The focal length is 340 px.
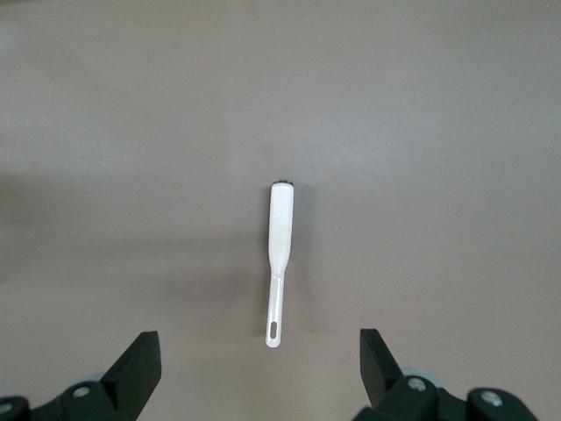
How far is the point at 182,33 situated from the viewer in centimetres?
60.6

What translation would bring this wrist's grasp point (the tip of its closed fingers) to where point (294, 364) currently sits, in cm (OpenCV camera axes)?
(3.3, 23.5, 48.9)

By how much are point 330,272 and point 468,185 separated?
29.9 centimetres

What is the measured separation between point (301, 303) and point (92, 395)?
557 mm

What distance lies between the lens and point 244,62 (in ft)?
1.995

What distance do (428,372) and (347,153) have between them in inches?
17.54

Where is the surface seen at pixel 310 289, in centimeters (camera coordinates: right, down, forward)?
(5.3, 14.7, 63.9)

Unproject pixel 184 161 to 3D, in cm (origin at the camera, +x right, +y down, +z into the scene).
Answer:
(-18.1, -9.2, 62.6)

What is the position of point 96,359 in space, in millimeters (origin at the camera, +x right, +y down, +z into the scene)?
(-366, 290, 661)

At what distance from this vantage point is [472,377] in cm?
64.6

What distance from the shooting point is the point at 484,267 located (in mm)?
627

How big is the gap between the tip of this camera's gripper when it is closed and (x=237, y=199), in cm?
47.7

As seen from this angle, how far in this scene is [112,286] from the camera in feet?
2.127

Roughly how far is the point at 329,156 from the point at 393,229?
17.9cm

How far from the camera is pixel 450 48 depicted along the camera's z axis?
1.960 ft

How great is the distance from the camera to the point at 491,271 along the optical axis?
62.8 cm

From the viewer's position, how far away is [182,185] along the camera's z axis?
0.629 m

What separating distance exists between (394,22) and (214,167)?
413 millimetres

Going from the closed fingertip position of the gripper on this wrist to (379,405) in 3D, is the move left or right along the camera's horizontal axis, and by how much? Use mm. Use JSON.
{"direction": "right", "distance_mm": 36}

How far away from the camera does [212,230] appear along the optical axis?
634 millimetres

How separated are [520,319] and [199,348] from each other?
2.012 feet

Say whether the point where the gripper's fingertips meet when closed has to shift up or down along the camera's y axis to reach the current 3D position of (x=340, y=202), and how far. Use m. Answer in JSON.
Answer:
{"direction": "up", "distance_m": 0.078}
